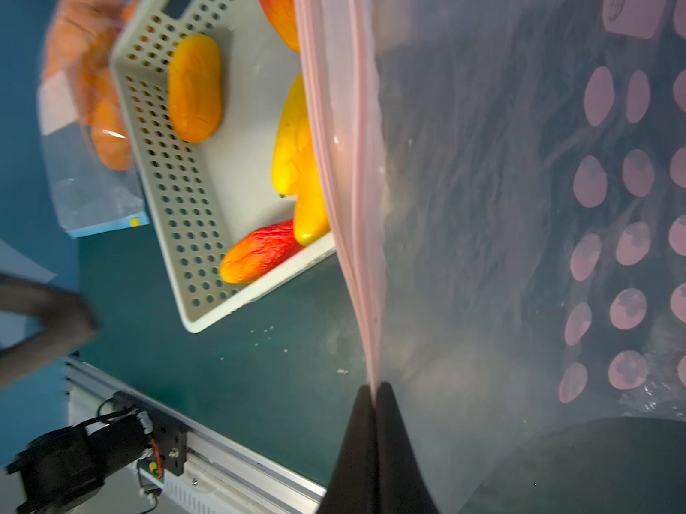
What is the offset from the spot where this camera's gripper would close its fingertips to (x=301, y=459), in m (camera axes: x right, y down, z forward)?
(-0.056, 0.173, 0.256)

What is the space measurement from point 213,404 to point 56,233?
49.6 cm

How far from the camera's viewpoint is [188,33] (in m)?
0.37

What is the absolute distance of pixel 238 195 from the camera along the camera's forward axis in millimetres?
378

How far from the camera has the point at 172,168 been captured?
0.38m

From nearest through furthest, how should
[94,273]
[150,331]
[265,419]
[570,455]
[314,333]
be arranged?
[570,455], [314,333], [265,419], [150,331], [94,273]

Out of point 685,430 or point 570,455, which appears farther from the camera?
point 570,455

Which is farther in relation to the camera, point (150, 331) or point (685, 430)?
point (150, 331)

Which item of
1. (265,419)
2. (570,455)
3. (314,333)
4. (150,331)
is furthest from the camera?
(150,331)

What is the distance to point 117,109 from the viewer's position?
387mm

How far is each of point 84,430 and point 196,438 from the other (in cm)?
15.4

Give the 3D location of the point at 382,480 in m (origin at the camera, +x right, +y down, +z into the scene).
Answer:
(0.009, 0.044, 0.063)

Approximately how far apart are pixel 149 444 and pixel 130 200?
1.158 ft

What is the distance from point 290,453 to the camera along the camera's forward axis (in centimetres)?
36.2

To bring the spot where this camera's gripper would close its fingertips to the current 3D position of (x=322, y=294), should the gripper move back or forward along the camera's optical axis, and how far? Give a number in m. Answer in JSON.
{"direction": "forward", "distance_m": 0.226}

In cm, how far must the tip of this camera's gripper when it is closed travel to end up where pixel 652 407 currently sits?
23.2

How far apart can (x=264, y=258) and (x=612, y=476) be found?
0.33 meters

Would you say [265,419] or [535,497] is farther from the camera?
[265,419]

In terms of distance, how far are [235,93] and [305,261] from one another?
0.25 m

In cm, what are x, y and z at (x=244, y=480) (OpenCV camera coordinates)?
(-12.5, 27.0, 40.6)

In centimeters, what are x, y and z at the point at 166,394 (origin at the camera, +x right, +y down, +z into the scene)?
(-27.2, 19.8, 48.8)

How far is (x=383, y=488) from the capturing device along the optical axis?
0.206ft

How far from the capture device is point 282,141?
0.28 meters

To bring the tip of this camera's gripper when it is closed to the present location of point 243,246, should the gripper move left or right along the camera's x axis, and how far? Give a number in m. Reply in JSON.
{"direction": "left", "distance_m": 0.113}

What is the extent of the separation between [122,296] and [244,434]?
332 millimetres

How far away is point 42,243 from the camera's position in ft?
2.02

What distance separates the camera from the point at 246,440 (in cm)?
40.0
